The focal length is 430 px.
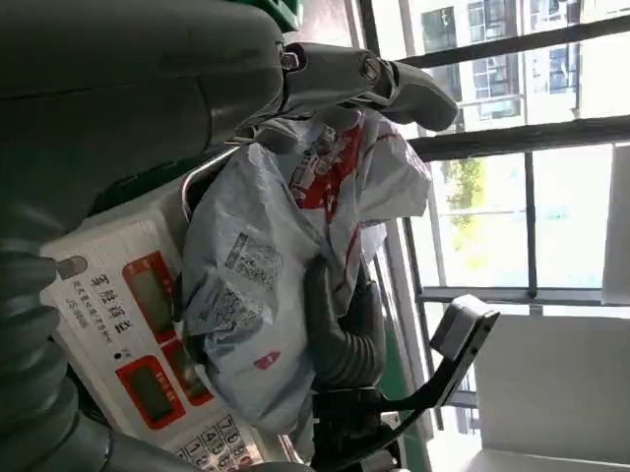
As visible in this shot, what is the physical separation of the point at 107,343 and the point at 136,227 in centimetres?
9.7

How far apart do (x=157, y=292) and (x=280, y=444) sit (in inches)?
9.47

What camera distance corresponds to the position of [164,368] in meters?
0.385

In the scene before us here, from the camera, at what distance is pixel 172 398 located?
1.293ft

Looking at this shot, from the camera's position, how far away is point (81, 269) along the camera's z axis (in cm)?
34.0

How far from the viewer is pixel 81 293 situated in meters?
0.342

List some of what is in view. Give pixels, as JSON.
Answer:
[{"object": "parcel", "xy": [251, 285]}]

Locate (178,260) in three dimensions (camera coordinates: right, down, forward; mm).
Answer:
(-117, 21, 378)

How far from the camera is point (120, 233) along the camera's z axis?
35.1 cm

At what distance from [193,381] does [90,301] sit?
119 millimetres

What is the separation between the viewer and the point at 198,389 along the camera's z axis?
0.407m

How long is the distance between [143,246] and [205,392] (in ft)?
0.507

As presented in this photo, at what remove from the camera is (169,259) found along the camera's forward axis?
375mm

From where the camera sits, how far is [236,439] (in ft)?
1.460

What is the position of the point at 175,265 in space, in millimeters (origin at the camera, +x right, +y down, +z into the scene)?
(-119, 25, 377)
